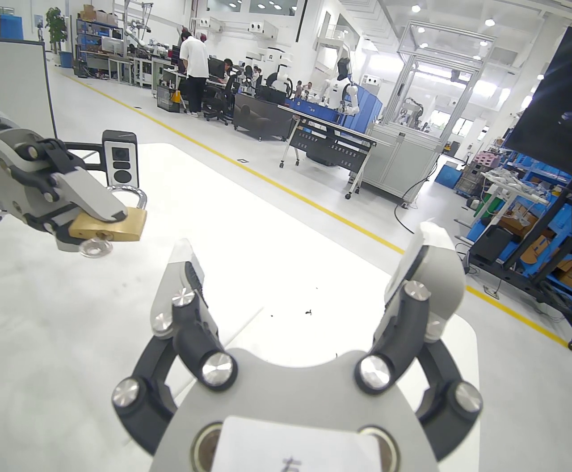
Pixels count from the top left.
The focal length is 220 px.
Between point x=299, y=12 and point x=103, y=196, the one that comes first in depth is point x=103, y=196.
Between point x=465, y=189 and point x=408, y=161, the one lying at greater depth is point x=465, y=189.
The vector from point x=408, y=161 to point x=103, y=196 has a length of 328 cm.
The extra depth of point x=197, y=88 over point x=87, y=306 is 382 cm.
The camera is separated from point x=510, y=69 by 373 cm.
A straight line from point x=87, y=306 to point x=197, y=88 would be 502 cm long.
